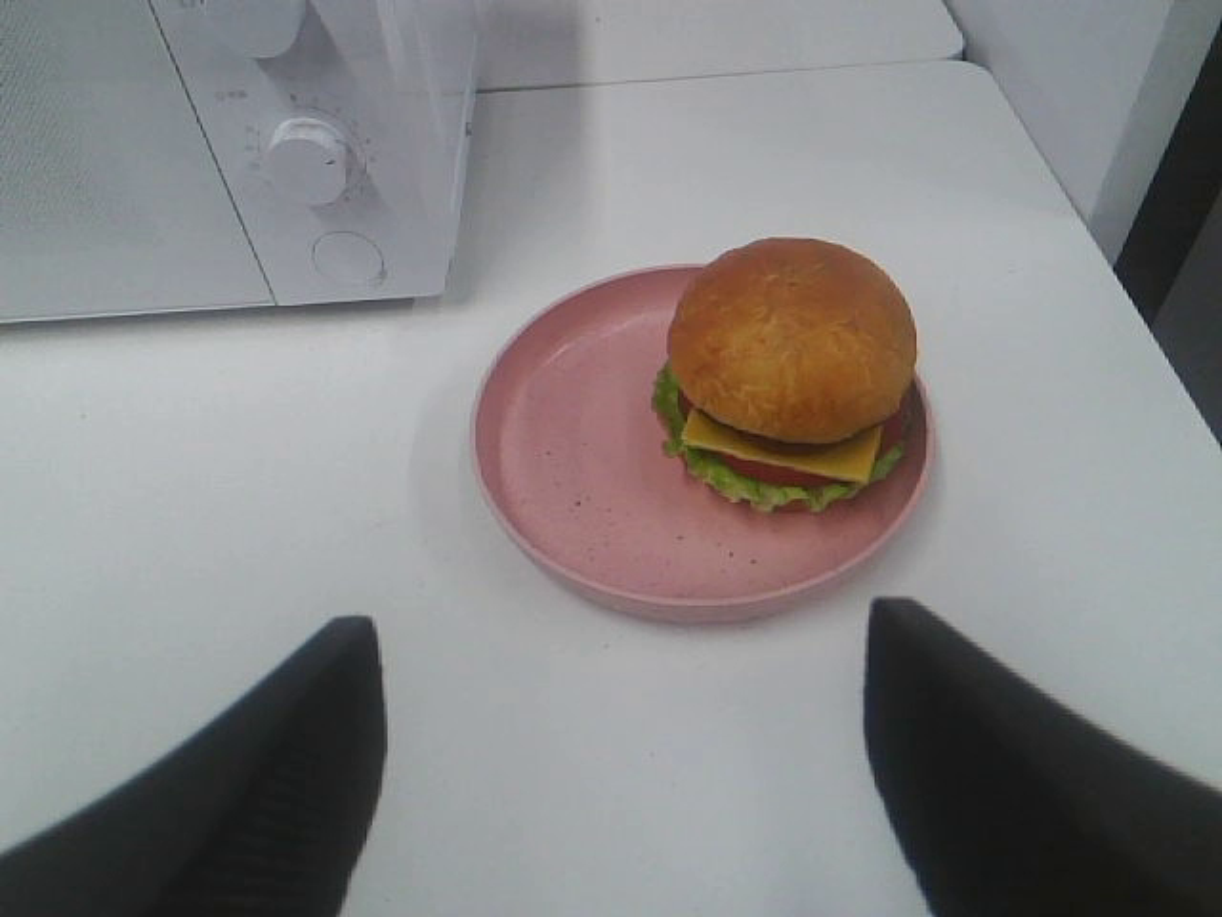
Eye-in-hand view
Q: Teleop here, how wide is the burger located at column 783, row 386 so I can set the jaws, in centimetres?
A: 11.3 cm.
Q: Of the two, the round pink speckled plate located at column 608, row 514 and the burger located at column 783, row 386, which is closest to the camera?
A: The burger.
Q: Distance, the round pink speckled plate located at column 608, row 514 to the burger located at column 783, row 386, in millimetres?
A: 109 mm.
